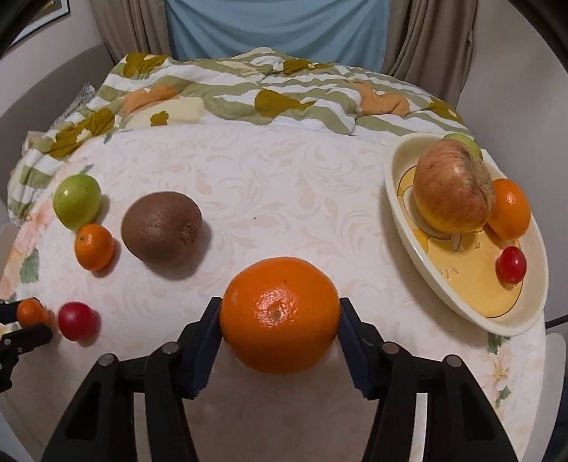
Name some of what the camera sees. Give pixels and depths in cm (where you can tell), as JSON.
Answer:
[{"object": "larger orange", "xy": [280, 313], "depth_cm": 9.1}, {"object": "small red fruit", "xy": [510, 265]}, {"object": "dish", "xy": [456, 276], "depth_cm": 13.4}, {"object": "tabletop", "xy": [278, 169], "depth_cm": 19.8}, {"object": "big reddish apple", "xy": [452, 190], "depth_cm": 11.3}, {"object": "green fruit", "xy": [461, 139]}]

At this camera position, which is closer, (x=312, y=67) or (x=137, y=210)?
(x=137, y=210)

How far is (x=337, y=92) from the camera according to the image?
575 mm

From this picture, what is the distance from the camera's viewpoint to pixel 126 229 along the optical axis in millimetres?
127

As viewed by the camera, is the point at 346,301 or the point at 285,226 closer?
the point at 346,301

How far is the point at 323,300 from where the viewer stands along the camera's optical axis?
99 millimetres

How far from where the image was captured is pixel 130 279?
0.140m

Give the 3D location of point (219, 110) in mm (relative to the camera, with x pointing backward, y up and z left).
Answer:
(-584, 352, 182)

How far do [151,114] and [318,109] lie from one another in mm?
512

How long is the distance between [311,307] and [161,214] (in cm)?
10.0

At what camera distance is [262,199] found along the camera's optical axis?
0.178 metres

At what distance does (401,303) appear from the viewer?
131 mm

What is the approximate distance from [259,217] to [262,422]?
137 millimetres

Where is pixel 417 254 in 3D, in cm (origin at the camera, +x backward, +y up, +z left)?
(-11.3, -1.2, -7.5)

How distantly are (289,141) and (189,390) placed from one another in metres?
0.220

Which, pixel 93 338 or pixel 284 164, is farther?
pixel 284 164

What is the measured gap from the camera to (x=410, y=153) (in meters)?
0.184

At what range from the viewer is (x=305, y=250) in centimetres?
15.4
